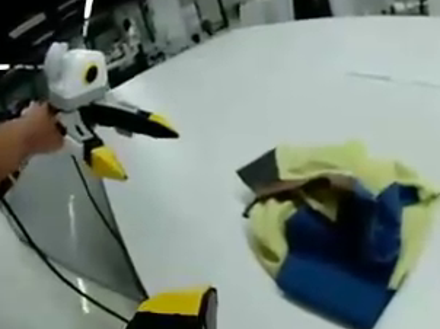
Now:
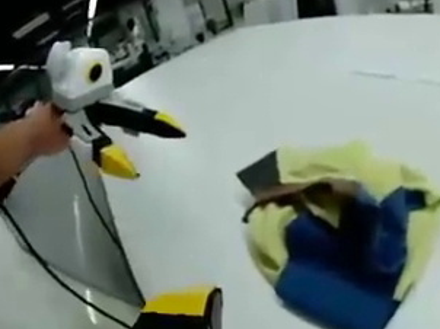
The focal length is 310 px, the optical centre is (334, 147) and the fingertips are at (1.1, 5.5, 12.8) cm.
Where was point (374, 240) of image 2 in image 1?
[369, 232]
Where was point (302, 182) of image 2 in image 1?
[300, 178]
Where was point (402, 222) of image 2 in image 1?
[397, 215]
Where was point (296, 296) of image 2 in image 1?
[296, 287]
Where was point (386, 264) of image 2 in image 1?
[381, 254]
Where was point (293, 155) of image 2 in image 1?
[292, 152]
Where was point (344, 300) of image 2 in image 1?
[342, 290]
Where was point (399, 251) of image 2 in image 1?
[394, 242]
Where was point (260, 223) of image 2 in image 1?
[260, 218]
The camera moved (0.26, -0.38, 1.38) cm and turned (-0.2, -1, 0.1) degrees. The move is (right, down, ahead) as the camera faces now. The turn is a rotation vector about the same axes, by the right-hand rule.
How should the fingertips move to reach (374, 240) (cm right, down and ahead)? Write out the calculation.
Same point in image 1: (369, 232)
Lens distortion: small
Without the rotation = (369, 232) rotated by (0.2, 1, -0.1) degrees = (375, 231)
Disparity in y = 231 − 240 = -9 px, too small to triangulate
Depth ≈ 22.8 cm
Right of the camera ≈ 3.0 cm
Down from the camera ≈ 7.1 cm
Offset = (right, down, depth) − fingertips = (3.0, 7.1, 22.8) − (1.1, 5.5, 12.8) = (1.9, 1.6, 10.0) cm
Between the fingers? no
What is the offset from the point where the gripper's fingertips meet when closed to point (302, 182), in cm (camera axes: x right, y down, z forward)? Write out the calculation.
Same point in image 1: (300, 178)
Lens distortion: small
Without the rotation = (300, 178) rotated by (0.2, 1, -0.1) degrees = (306, 177)
Disparity in y = 177 − 182 = -5 px, too small to triangulate
Depth ≈ 30.2 cm
Right of the camera = (x − centre x) × depth ÷ focal length = (302 − 334) × 30.2 ÷ 310 = -3.1 cm
Down from the camera = (y − centre y) × depth ÷ focal length = (182 − 147) × 30.2 ÷ 310 = 3.4 cm
Offset = (right, down, depth) − fingertips = (-3.1, 3.4, 30.2) − (1.1, 5.5, 12.8) = (-4.2, -2.1, 17.4) cm
Between the fingers? no
